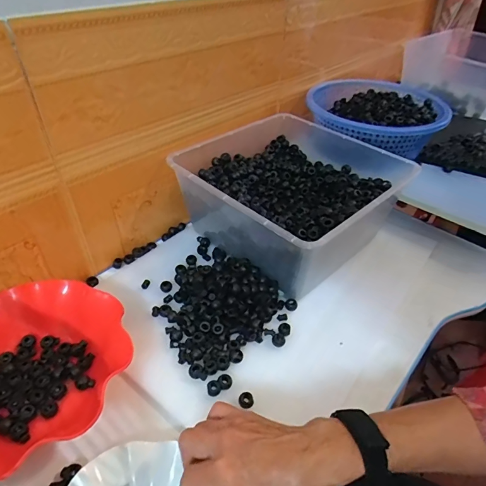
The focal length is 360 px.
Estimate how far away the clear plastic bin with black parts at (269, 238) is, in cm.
62.7
